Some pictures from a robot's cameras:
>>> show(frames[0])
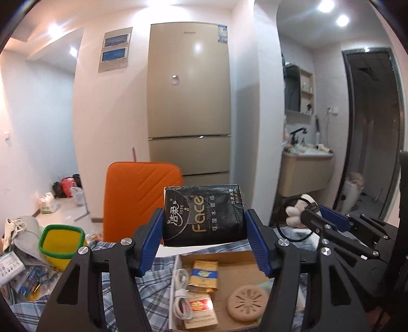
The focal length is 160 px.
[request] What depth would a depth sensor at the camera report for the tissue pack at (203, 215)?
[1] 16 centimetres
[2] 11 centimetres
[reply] [2]
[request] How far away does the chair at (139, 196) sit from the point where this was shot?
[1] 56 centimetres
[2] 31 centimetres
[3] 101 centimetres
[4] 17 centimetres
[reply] [1]
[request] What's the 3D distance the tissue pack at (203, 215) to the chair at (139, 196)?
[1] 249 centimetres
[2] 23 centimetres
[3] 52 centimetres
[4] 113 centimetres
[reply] [3]
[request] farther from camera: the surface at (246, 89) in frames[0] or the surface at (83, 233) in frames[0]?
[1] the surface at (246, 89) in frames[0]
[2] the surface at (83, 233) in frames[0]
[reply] [1]
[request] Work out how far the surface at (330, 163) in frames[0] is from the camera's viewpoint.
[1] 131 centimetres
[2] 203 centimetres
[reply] [1]
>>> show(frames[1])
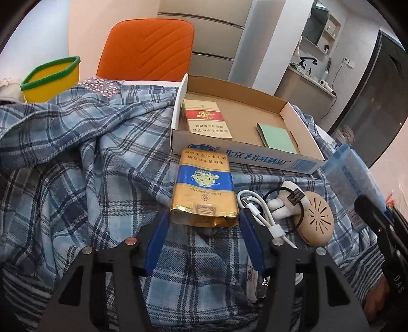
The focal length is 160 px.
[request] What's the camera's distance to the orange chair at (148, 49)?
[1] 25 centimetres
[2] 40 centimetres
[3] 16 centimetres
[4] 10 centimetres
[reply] [2]
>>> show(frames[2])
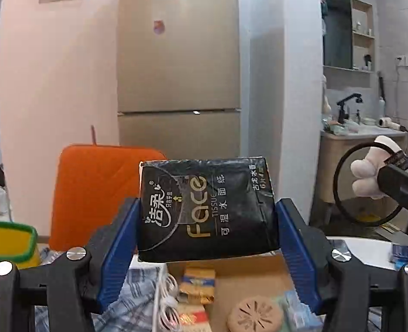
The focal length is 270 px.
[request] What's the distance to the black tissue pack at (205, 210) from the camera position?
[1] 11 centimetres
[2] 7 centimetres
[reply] [1]
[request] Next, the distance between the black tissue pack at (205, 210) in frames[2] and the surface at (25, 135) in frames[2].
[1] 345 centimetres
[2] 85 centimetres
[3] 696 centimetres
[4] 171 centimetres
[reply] [4]
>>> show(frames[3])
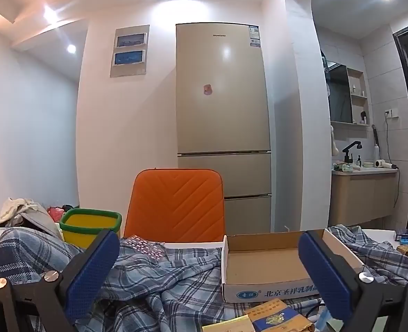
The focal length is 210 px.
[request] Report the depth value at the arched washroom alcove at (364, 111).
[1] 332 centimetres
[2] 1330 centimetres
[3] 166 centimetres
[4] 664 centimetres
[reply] [3]
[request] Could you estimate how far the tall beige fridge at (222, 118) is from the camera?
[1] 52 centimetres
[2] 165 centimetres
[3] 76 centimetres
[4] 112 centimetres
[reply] [4]
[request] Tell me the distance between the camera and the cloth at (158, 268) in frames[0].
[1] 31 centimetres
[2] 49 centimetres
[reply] [1]
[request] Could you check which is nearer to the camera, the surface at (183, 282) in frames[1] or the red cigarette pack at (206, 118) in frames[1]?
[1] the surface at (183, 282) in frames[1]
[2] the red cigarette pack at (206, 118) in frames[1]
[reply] [1]
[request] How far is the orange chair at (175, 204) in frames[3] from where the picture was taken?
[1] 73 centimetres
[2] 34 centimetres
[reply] [1]
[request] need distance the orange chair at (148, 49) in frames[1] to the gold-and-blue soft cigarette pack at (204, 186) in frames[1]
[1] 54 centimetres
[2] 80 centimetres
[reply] [1]
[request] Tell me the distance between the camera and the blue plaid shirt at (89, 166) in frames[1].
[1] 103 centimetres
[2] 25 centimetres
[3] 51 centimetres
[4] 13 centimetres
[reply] [4]
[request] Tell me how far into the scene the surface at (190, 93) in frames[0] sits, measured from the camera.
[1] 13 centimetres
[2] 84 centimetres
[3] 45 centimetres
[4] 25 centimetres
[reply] [2]
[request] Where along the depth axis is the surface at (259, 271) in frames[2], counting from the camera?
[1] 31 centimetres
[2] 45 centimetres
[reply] [2]
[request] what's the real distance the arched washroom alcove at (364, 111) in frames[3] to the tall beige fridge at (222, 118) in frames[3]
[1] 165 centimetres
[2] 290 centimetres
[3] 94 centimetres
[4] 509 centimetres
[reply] [1]
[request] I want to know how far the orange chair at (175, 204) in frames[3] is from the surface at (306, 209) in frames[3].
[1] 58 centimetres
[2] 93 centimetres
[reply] [2]
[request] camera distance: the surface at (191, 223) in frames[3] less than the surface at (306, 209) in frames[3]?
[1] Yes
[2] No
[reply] [1]
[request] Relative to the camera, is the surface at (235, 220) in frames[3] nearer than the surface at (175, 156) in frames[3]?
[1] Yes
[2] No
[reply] [1]
